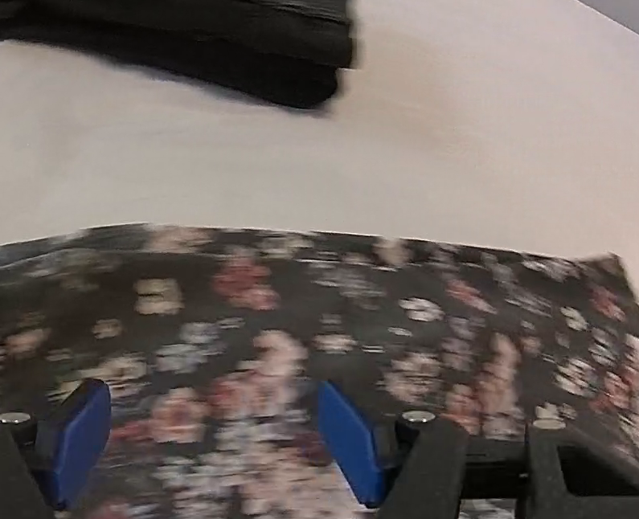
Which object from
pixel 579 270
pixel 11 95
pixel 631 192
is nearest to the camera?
pixel 11 95

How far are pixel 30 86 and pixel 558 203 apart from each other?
1.380ft

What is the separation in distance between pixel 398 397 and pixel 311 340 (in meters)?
0.048

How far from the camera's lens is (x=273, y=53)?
389 mm

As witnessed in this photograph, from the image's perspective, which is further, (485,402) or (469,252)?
(469,252)

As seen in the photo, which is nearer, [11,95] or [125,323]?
[125,323]

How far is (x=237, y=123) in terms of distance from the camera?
39.0 centimetres

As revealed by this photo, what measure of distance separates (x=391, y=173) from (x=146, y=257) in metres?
0.214

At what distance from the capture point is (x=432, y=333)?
307 millimetres

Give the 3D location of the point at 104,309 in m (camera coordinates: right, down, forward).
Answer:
(-0.086, 0.021, 0.229)

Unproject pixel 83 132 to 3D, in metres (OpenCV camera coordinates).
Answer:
(-0.141, -0.076, 0.332)

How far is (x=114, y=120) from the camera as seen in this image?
349mm

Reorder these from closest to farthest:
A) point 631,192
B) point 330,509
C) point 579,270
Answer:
1. point 330,509
2. point 579,270
3. point 631,192

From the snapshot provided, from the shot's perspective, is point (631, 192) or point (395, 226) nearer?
point (395, 226)

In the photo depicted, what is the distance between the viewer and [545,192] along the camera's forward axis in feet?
1.588

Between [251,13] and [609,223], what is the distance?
0.359 meters

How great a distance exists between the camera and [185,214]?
1.053 feet

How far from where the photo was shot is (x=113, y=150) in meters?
0.333

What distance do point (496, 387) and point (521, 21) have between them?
0.679 meters

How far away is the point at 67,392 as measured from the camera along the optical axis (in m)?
0.204

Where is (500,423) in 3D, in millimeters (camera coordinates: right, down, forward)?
(94, 83, 287)

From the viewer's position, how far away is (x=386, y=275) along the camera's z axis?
321 mm

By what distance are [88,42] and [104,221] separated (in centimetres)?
15.9
